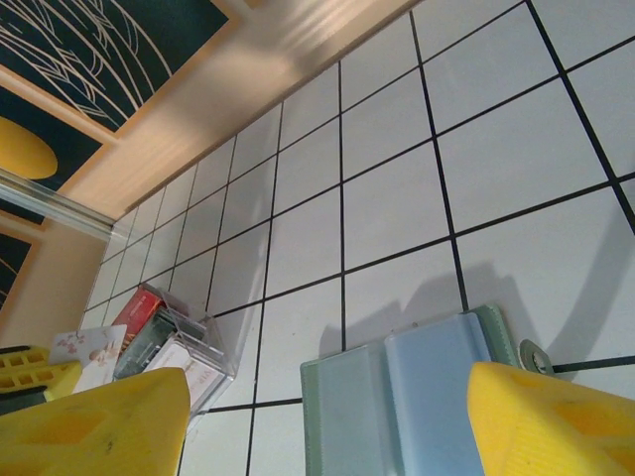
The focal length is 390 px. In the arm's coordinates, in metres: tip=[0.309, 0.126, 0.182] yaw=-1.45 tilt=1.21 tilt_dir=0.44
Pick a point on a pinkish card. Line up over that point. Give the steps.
Pinkish card: pixel (95, 347)
Spot straight below the gripper: (539, 457)
Error right in the image ≈ -0.270 m
Error up in the image ≈ 0.091 m
Image right, in the arm's axes = (cos(yaw), sin(yaw)) = (cos(-1.45), sin(-1.45)) = (0.121, -0.993)
Image up, in the arm's axes = (-sin(yaw), cos(yaw)) = (0.993, 0.121)
Move = error right × image right + error up × image up = -0.270 × (0.121, -0.993) + 0.091 × (0.993, 0.121) = (0.058, 0.279) m
New position = tip + move = (0.309, 0.126) + (0.058, 0.279) = (0.367, 0.405) m
Distance to move = √(0.058² + 0.279²) = 0.285 m
Lined up already (within 0.02 m)? 0.285 ≥ 0.02, so no
